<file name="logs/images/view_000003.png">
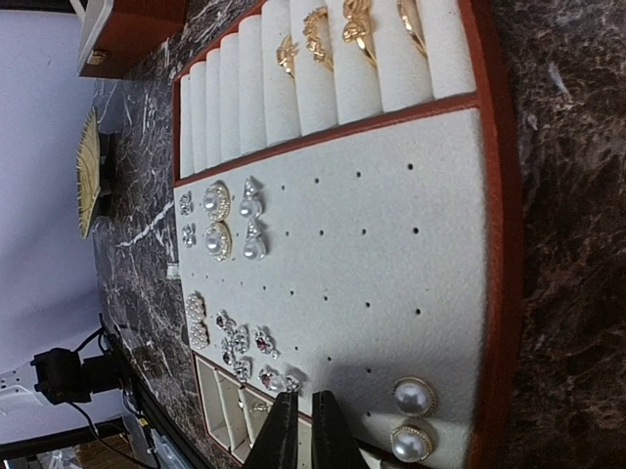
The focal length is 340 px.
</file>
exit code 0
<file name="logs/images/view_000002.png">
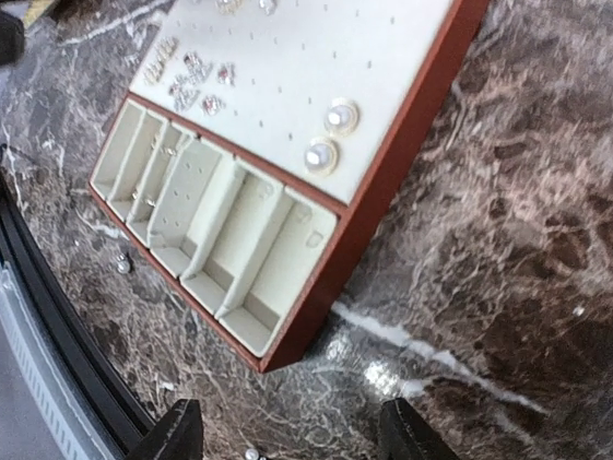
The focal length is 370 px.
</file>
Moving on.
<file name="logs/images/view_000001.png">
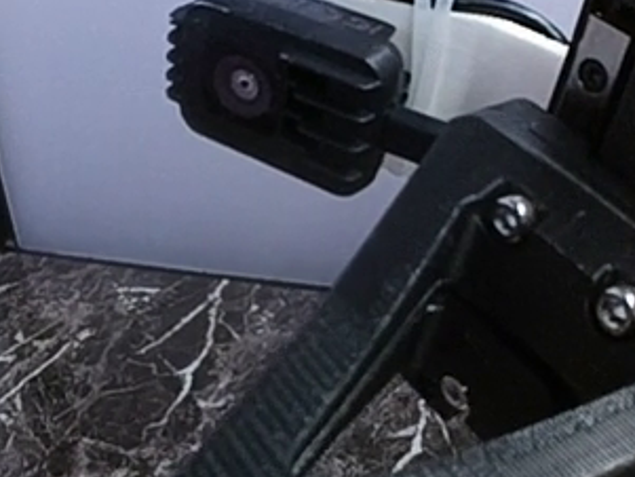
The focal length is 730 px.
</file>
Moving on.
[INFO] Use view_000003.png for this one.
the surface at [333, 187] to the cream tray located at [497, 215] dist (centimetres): 4.3
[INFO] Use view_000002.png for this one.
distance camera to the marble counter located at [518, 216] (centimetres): 10.6
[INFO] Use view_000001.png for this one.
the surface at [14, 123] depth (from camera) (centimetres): 71.3
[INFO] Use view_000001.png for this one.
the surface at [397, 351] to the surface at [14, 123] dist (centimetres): 70.5
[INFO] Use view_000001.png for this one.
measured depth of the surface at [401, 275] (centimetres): 9.7
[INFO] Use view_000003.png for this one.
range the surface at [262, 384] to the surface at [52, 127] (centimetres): 74.1
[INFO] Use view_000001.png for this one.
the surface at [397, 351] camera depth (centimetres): 10.7
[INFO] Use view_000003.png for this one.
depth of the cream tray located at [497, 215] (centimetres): 5.7
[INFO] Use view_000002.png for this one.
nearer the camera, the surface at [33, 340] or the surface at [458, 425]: surface at [458, 425]
